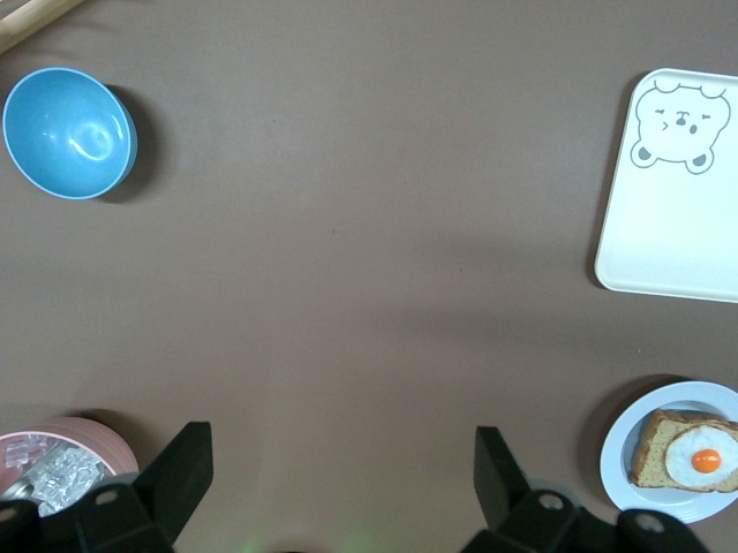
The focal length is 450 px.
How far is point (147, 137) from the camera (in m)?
0.524
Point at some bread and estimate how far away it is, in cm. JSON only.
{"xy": [664, 426], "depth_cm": 57.3}
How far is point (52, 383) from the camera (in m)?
0.589
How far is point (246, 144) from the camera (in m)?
0.529
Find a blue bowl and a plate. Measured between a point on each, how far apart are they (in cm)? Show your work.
Blue bowl: pixel (70, 133), depth ≈ 50.9 cm
Plate: pixel (670, 229), depth ≈ 56.2 cm
Offset in the image plane ≈ 73.2 cm
Depth offset = 56.2 − 50.9 = 5.3 cm
Straight-line distance = √(offset in the image plane² + depth offset²) = √(73.2² + 5.3²) = 73.4 cm
